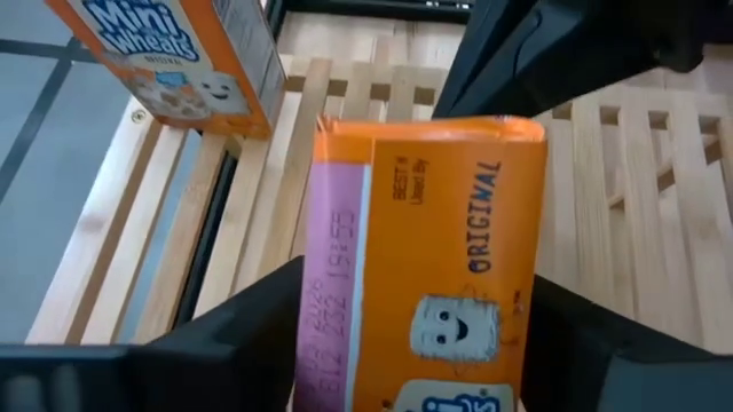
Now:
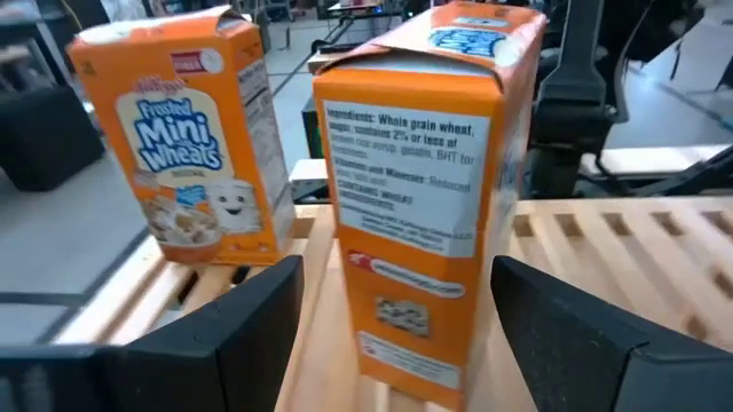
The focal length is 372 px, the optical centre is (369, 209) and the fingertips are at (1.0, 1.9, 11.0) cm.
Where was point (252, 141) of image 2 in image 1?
[229, 38]
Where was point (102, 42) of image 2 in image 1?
out of view
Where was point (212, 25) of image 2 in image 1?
out of view
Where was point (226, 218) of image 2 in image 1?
[212, 100]
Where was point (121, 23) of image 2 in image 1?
out of view
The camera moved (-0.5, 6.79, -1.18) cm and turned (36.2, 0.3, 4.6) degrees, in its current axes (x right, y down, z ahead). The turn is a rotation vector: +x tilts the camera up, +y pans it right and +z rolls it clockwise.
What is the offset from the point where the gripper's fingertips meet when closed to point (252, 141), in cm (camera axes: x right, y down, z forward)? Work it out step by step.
Match in image 1: (229, 38)
Lens distortion: small
Corrected for the turn = (229, 38) rotated by (-36.2, -0.3, -4.6) degrees = (233, 296)
Disparity in y = 296 − 141 = 155 px
Pixels from centre = 296 − 209 = 87 px
Depth = (focal length × move down − pixels from centre × move ahead) ÷ disparity = (372 × 6.79 − 87 × (-1.18)) ÷ 155 = (2525.88 − (-102.66)) ÷ 155 = 2628.54 ÷ 155 = 17.0 cm
Right of the camera = (x − centre x) × depth ÷ focal length = (252 − 369) × 17.0 ÷ 372 = -5.3 cm
Down from the camera = (y − centre y) × depth ÷ focal length = (141 − 209) × 17.0 ÷ 372 = -3.1 cm
From the fingertips = (right, down, depth) − fingertips = (-5.3, -3.1, 17.0) − (1.0, 1.9, 11.0) = (-6.3, -5.0, 6.0) cm
Is that point where the fingertips would close? no
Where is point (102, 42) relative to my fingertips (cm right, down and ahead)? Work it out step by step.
Match in image 1: out of view, so can't triangulate
Depth by eye ≈ 15.2 cm
Right of the camera ≈ -11.1 cm
Down from the camera ≈ -6.9 cm
From the fingertips = (right, down, depth) − fingertips = (-11.1, -6.9, 15.2) − (1.0, 1.9, 11.0) = (-12.1, -8.8, 4.2) cm
Is that point where the fingertips would close? no
